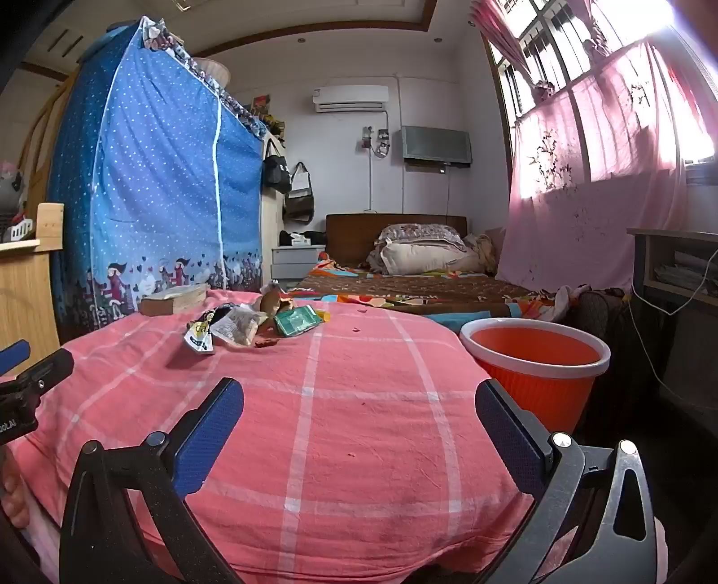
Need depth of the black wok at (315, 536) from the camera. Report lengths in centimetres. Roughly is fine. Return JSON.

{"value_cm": null}

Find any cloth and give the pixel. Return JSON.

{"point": [350, 426]}

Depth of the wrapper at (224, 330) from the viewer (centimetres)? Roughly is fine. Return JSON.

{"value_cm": 31}

